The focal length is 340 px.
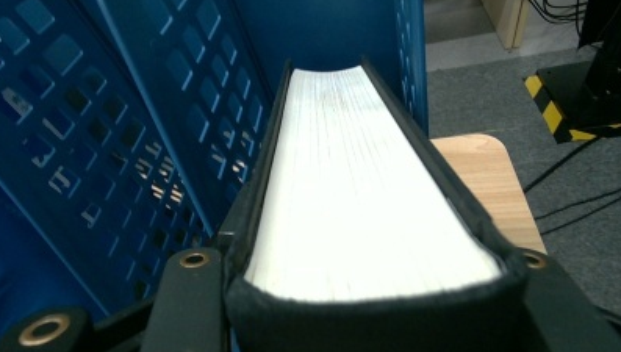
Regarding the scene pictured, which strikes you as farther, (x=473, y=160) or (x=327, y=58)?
(x=473, y=160)

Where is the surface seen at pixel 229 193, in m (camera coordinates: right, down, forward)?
(-0.035, 0.008, 0.147)

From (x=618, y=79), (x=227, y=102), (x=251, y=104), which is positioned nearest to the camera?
(x=227, y=102)

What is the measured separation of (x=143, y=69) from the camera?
104 mm

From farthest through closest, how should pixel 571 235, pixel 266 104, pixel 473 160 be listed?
pixel 571 235, pixel 473 160, pixel 266 104

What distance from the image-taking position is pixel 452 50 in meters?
1.427

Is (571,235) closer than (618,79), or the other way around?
(571,235)

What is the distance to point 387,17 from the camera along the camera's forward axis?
17.3cm

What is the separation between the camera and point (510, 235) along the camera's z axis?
282mm

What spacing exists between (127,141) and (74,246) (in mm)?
71

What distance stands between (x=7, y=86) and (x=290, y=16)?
0.427 feet

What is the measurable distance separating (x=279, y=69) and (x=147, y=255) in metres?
0.140

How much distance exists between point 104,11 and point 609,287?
104.0 cm

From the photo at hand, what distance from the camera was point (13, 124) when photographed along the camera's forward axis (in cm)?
14.3

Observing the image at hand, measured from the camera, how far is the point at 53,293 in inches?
7.42

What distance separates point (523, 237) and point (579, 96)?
1.084m

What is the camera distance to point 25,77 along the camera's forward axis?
15.0 cm

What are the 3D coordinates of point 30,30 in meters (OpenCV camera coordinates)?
(-0.128, -0.066, 0.155)

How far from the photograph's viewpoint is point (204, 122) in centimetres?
14.2

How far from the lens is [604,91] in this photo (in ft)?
3.397

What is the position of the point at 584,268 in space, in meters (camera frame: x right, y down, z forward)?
(0.652, 0.220, 0.801)

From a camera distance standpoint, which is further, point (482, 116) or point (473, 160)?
point (482, 116)

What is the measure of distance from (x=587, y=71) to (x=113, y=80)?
1427 mm
